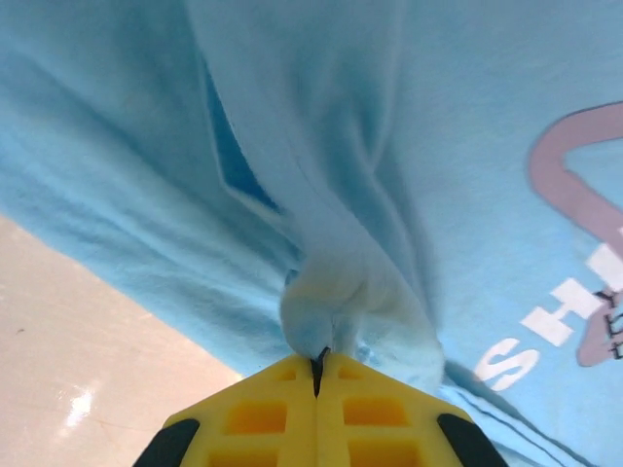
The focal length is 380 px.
[request] Depth estimate for the blue cloth at 331,292, please.
[reply] About 0.103 m.
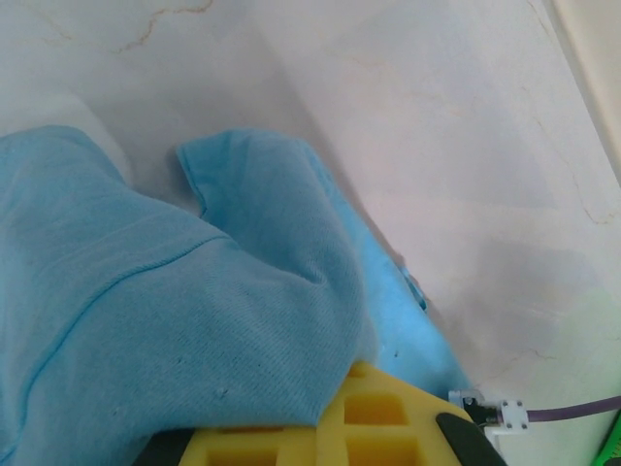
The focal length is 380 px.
[request] Depth estimate for the surface at 455,179, please.
[reply] About 0.329 m.
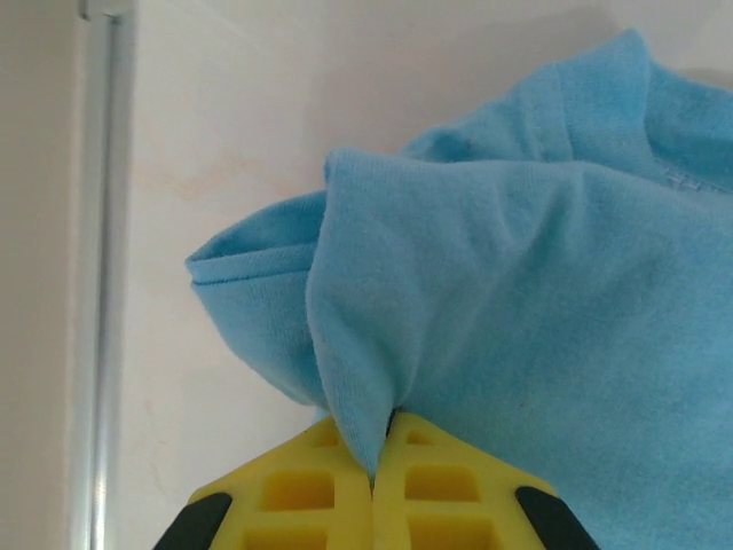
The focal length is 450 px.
[request] Depth estimate for the blue cloth at 459,321, please.
[reply] About 0.093 m.
